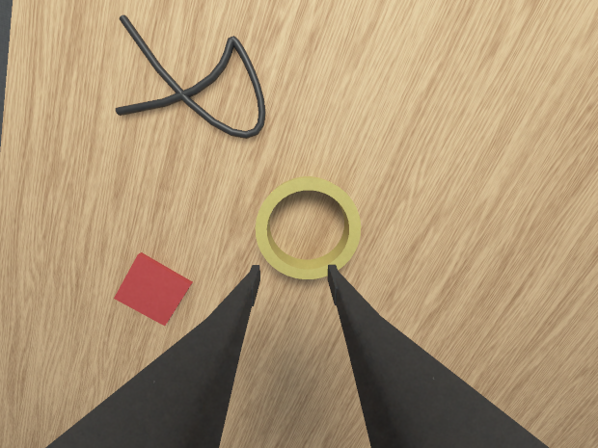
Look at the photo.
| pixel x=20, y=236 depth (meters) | 0.25 |
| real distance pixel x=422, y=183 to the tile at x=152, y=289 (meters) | 0.30 |
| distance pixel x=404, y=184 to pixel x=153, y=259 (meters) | 0.27 |
